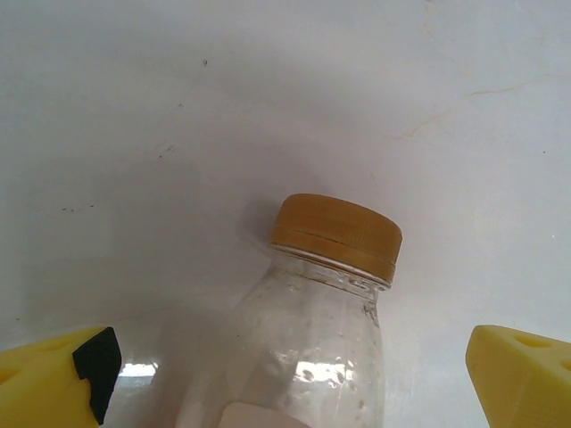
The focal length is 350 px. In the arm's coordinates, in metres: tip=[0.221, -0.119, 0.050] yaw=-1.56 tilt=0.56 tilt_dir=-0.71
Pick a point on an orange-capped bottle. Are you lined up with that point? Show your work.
Orange-capped bottle: pixel (335, 236)
Going straight down, the gripper lands at: (291, 343)
Error right in the image ~ 0.014 m
Error up in the image ~ 0.028 m
Image right, in the arm's axes = (cos(yaw), sin(yaw)) = (cos(-1.56), sin(-1.56)) = (0.011, -1.000)
Image up, in the arm's axes = (-sin(yaw), cos(yaw)) = (1.000, 0.011)
Move = error right * image right + error up * image up = 0.014 * (0.011, -1.000) + 0.028 * (1.000, 0.011) = (0.028, -0.014) m
Goal = tip + move = (0.221, -0.119) + (0.028, -0.014) = (0.249, -0.133) m
Distance to move = sqrt(0.028**2 + (-0.014)**2) = 0.031 m
Lined up (within 0.02 m)? 0.031 >= 0.02, so no
